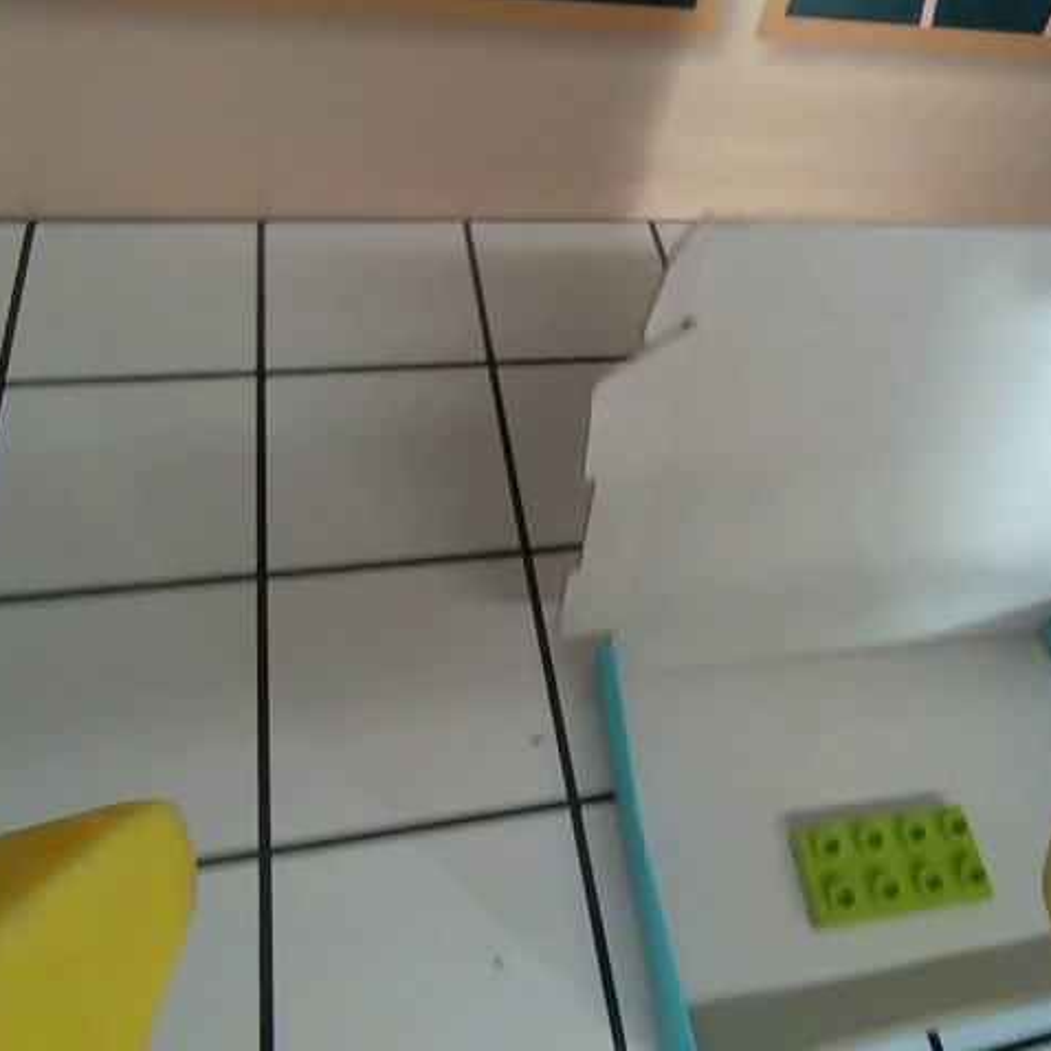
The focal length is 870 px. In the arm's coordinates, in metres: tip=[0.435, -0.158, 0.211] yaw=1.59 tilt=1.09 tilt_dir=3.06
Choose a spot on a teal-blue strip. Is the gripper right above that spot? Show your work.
Teal-blue strip: pixel (638, 841)
Going straight down, the gripper lands at: (484, 1030)
Offset right in the image ≈ 0.044 m
Offset up in the image ≈ 0.054 m
Image right, in the arm's axes = (cos(yaw), sin(yaw)) = (cos(1.59), sin(1.59)) = (-0.019, 1.000)
Image up, in the arm's axes = (-sin(yaw), cos(yaw)) = (-1.000, -0.019)
Move = offset right × image right + offset up × image up = 0.044 × (-0.019, 1.000) + 0.054 × (-1.000, -0.019) = (-0.055, 0.043) m
Goal = tip + move = (0.435, -0.158) + (-0.055, 0.043) = (0.380, -0.115) m
Distance to move = √((-0.055)² + 0.043²) = 0.070 m
Lined up (within 0.02 m)? 0.070 ≥ 0.02, so no
